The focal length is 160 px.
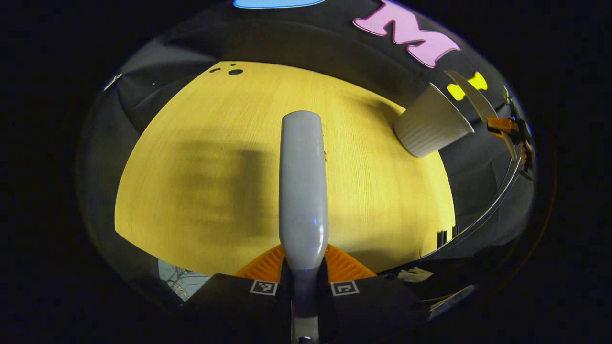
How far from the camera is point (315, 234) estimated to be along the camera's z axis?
0.329ft

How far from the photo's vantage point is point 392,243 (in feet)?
0.926

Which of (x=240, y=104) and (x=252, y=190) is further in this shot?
(x=240, y=104)

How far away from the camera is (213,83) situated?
320 millimetres

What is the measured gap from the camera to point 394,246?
0.921 feet

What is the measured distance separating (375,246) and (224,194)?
12.52 inches

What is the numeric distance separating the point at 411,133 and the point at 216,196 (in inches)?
21.51

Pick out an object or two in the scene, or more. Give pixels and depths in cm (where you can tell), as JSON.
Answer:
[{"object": "bracket", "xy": [444, 237]}, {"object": "ribbed white garbage bin", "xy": [430, 125], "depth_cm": 30.9}, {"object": "yellow desktop", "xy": [201, 143], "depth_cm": 24.7}, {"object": "small grey broom", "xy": [302, 186], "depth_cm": 11.1}, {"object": "dustpan", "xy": [479, 99]}]

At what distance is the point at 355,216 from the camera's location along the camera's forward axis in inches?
11.20

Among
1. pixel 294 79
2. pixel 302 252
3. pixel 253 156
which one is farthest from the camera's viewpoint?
pixel 294 79

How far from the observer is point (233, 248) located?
196 mm

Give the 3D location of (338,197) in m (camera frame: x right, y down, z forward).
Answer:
(0.064, 0.048, 0.291)

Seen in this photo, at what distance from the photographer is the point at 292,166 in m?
0.117

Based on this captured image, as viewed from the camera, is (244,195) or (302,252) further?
(244,195)

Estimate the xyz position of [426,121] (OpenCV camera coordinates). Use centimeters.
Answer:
(35.3, -17.8, 31.6)

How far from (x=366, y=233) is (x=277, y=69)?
25.20 inches

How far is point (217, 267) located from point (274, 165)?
231 millimetres

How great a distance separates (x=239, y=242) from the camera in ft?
0.669
